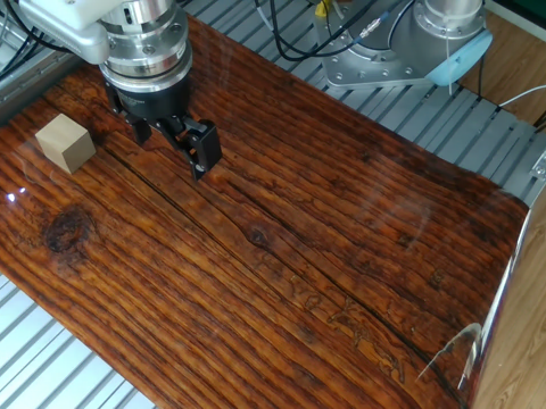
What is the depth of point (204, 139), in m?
0.545
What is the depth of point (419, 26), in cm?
85.1
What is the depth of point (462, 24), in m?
0.811
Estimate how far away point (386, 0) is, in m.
0.896
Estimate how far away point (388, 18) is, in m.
0.908
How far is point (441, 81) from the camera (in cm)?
89.1
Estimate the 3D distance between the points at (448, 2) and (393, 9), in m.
0.136
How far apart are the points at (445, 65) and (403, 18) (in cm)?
11.0
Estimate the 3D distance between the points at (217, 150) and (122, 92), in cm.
11.9
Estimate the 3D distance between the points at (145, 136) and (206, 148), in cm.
13.5
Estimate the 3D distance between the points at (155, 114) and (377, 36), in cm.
57.5
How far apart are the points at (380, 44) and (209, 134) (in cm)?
55.4
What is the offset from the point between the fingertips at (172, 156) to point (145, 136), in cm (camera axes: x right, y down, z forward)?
-3.5, -2.5, 0.8
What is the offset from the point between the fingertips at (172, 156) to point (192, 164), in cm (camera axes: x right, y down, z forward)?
3.3, 1.4, -5.6
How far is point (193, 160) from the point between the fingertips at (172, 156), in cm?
7.3
